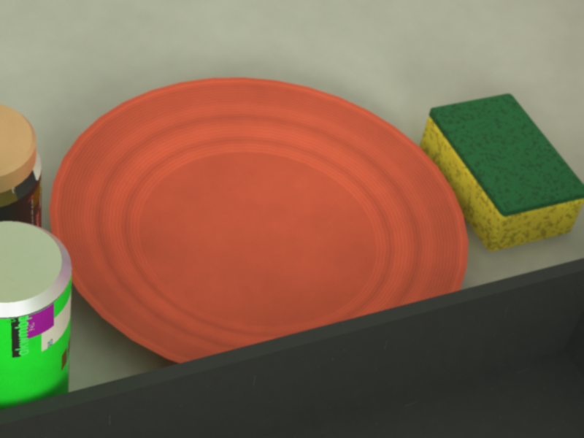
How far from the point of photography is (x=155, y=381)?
0.545 metres

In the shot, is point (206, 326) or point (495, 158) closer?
point (206, 326)

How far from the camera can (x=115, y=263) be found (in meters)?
0.674

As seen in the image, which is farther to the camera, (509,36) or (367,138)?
(509,36)

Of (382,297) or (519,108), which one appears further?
(519,108)

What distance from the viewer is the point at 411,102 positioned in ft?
2.712

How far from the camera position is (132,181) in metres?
0.724

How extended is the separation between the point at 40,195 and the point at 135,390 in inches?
5.27

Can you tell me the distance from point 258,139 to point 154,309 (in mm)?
158

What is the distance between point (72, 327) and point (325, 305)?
0.140m

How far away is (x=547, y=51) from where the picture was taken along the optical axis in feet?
2.920

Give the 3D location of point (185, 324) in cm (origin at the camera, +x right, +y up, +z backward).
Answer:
(-5.7, -5.6, -65.3)

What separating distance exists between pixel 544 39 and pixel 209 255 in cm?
34.4

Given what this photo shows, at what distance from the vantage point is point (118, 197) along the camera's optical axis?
0.712m

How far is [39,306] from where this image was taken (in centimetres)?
49.4

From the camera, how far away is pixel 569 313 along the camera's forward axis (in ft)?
2.168

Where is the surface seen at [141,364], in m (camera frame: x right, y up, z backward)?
(-0.079, -0.076, -0.643)
